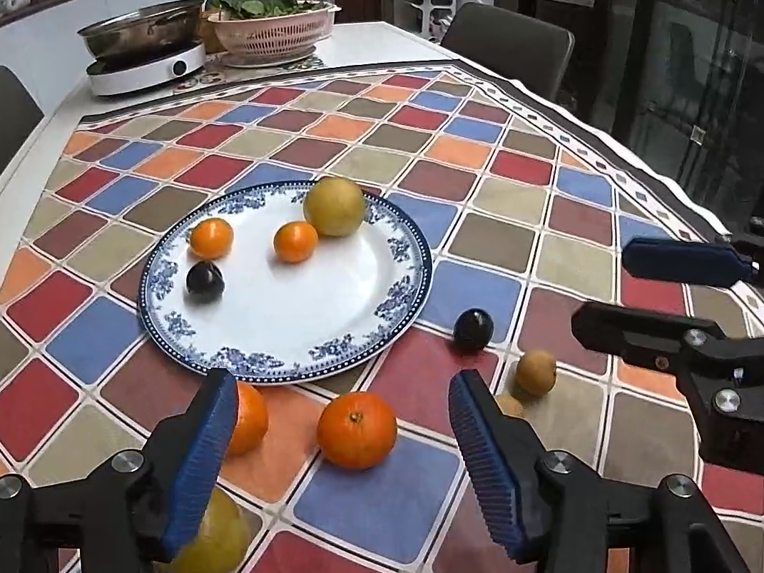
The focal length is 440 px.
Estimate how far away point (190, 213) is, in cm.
37.1
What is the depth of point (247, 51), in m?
0.732
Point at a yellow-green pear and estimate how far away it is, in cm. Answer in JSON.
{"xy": [334, 206], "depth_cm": 33.0}
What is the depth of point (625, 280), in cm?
31.2
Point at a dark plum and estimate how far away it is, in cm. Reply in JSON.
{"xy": [204, 281], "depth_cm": 29.2}
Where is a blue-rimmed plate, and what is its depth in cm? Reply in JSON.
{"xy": [391, 310], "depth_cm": 28.3}
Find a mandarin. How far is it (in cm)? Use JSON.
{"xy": [356, 429], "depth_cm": 19.8}
